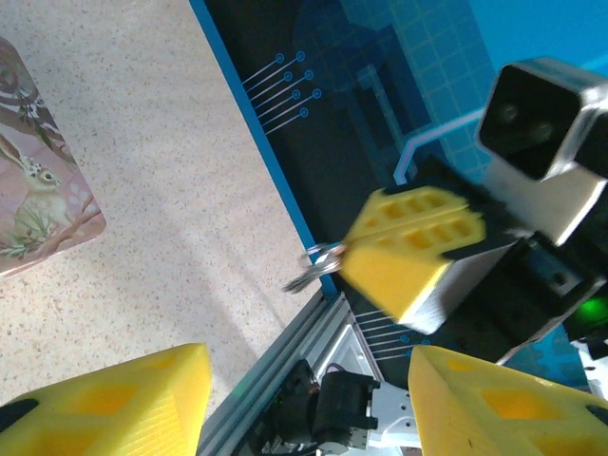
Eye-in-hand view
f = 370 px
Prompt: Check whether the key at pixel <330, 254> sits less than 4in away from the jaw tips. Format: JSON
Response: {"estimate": true}

